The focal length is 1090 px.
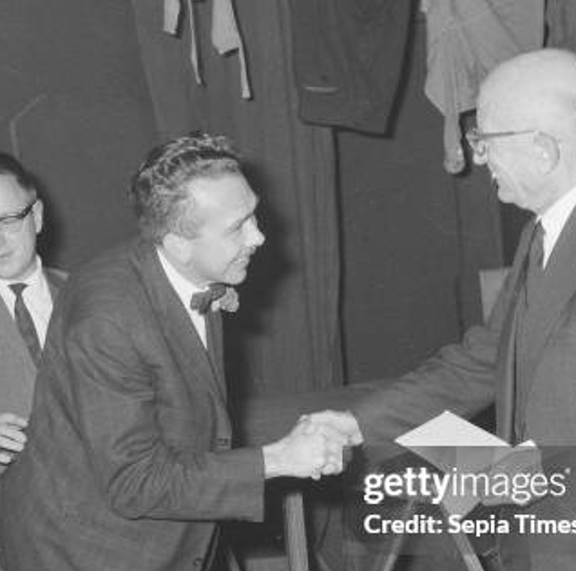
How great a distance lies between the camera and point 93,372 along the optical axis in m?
2.45

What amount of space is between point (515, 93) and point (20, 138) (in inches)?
135

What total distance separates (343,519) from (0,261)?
257cm

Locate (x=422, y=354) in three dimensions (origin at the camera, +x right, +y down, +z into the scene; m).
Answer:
(0.89, 0.46, 7.23)

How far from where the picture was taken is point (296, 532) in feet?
11.3

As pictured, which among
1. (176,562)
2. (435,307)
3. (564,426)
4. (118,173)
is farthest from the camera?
(435,307)

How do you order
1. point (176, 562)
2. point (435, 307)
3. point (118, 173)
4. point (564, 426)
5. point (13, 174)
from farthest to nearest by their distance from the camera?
point (435, 307) → point (118, 173) → point (13, 174) → point (176, 562) → point (564, 426)

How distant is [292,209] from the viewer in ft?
18.3

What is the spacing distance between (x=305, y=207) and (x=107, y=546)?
3.22 m

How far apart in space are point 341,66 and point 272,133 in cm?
48

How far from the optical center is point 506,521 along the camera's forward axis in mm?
2879

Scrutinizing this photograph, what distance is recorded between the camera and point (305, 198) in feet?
18.3

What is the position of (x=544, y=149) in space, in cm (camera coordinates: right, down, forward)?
(55, -29, 237)

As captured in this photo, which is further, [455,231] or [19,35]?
[455,231]

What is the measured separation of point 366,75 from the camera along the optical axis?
5.53 metres

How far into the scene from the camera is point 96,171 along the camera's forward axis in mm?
5717

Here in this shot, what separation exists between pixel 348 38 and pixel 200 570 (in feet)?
11.1

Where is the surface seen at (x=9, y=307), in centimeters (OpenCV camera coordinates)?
(-82, 6, 316)

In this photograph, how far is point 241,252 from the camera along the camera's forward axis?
8.71ft

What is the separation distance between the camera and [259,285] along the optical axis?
18.9 ft

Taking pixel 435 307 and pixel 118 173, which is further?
pixel 435 307

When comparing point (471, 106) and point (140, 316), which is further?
point (471, 106)

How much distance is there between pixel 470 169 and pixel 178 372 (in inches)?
197
